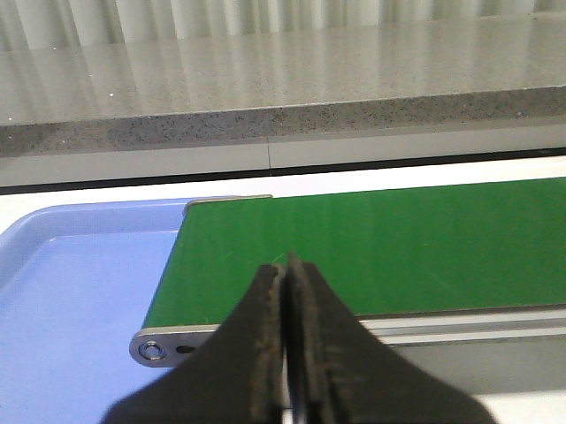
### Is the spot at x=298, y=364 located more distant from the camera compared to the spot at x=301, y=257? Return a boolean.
false

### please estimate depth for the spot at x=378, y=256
around 30.1 cm

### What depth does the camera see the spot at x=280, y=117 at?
around 53.8 cm

